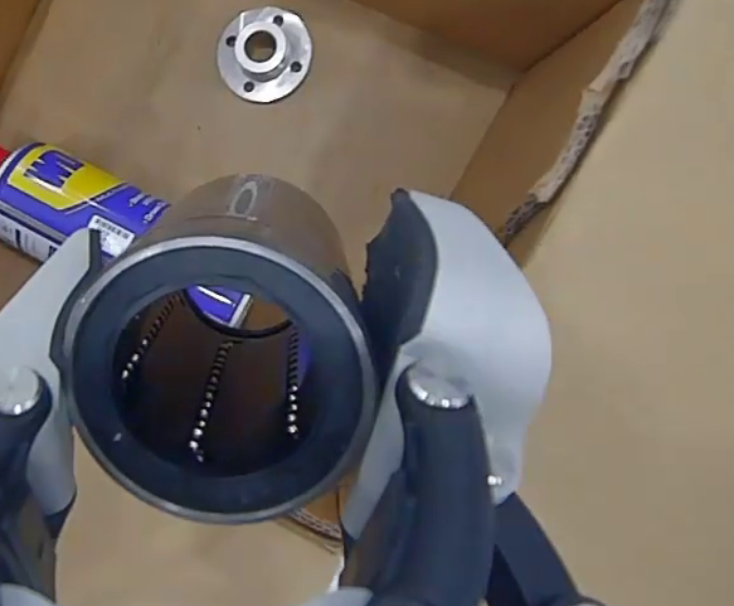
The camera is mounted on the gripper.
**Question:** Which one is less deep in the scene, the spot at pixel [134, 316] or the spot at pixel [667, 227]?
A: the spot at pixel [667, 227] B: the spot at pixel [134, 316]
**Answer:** B: the spot at pixel [134, 316]

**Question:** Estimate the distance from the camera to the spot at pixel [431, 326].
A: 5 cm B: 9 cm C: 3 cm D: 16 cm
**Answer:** B: 9 cm

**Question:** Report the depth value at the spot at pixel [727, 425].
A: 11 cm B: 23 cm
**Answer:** B: 23 cm

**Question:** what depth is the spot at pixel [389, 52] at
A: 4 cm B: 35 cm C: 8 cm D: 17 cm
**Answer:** B: 35 cm

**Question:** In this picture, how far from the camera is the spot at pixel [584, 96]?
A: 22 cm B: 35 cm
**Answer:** A: 22 cm

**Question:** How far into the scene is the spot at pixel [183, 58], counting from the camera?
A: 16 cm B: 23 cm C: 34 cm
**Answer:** C: 34 cm

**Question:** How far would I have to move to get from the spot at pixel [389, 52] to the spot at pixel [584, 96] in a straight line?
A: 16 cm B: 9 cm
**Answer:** A: 16 cm

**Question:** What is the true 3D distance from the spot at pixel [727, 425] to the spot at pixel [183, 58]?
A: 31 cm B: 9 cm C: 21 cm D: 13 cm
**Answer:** A: 31 cm

